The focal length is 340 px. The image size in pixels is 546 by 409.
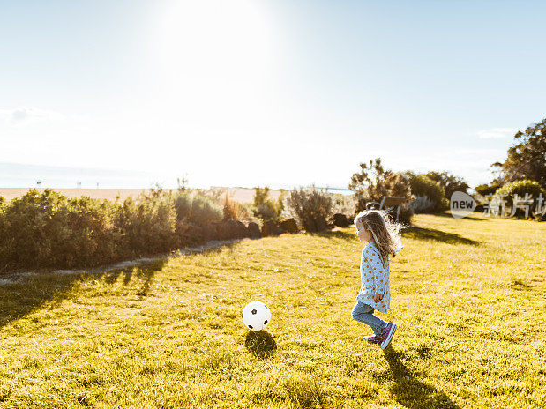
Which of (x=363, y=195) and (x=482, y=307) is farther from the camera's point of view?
(x=363, y=195)

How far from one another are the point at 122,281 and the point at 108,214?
287cm

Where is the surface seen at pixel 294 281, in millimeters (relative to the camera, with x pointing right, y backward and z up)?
(501, -7791, -1786)

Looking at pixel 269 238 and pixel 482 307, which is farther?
pixel 269 238

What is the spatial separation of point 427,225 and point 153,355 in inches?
675

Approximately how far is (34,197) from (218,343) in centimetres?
645

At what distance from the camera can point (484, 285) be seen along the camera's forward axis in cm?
686

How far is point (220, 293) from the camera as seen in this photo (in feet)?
22.4

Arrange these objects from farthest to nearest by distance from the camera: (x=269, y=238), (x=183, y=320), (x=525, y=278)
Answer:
1. (x=269, y=238)
2. (x=525, y=278)
3. (x=183, y=320)

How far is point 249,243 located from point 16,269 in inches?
254

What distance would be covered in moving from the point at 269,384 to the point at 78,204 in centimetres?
764

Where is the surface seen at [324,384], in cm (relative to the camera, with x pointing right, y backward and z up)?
(55, -357, -192)

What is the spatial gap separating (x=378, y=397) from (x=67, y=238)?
25.0 feet

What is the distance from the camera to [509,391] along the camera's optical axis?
332 cm

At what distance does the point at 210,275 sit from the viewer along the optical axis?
8.14 meters

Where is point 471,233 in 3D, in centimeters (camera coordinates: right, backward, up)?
(937, -1542, -136)

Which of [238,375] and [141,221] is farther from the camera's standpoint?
[141,221]

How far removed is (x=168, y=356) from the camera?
4.23 meters

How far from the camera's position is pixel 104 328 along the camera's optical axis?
503cm

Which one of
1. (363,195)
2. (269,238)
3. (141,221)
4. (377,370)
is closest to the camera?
(377,370)

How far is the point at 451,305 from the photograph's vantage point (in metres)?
5.79

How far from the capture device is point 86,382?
12.1 feet

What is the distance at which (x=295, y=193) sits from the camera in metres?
16.0
